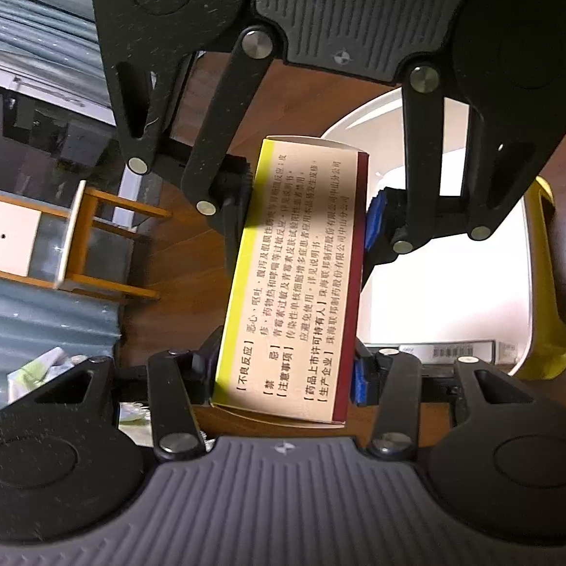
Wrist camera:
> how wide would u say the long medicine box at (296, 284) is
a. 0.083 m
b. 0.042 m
b
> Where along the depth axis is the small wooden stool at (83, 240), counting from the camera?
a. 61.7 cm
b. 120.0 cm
b
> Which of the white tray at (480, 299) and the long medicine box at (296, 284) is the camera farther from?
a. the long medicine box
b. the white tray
b
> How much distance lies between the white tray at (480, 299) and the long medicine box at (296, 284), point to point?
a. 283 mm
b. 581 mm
a
